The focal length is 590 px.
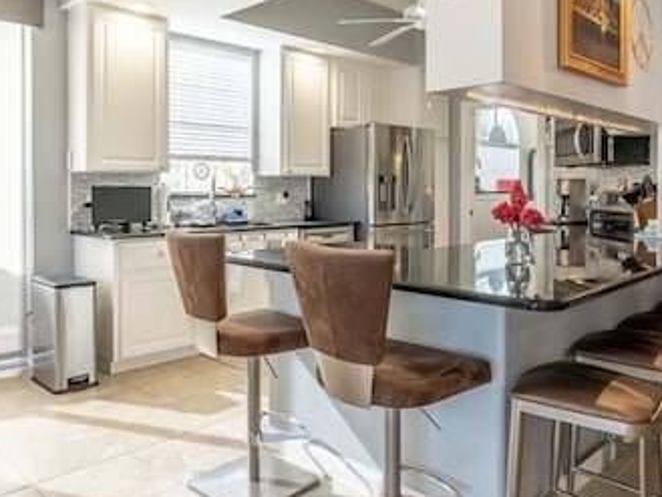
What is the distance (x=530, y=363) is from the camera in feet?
6.84

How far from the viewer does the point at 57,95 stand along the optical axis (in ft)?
13.7

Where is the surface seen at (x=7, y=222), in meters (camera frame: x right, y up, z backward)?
(-2.23, 0.19, -4.12)

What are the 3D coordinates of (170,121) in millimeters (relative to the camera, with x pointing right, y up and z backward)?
(-1295, 1035, -4721)

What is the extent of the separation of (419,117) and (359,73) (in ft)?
2.71

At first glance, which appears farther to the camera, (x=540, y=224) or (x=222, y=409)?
(x=222, y=409)

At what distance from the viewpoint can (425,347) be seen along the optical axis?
6.99 ft

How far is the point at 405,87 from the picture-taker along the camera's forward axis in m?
6.14

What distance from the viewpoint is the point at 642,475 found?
5.47 feet

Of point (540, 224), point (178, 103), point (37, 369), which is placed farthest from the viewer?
point (178, 103)

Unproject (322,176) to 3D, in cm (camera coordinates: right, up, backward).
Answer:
(-7, 71, -566)

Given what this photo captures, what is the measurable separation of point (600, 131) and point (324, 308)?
9.64 ft

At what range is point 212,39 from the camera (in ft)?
16.1

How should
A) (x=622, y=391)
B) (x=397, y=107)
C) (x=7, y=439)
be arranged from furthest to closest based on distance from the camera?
1. (x=397, y=107)
2. (x=7, y=439)
3. (x=622, y=391)

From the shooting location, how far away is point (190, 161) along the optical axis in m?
4.95

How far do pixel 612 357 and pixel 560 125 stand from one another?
2354 mm

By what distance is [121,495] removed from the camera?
97.3 inches

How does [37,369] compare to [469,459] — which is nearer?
[469,459]

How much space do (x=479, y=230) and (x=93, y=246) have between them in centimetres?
442

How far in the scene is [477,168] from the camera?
22.6ft

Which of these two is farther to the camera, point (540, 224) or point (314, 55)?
point (314, 55)

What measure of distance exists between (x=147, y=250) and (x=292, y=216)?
189cm

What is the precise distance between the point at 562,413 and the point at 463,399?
16.6 inches
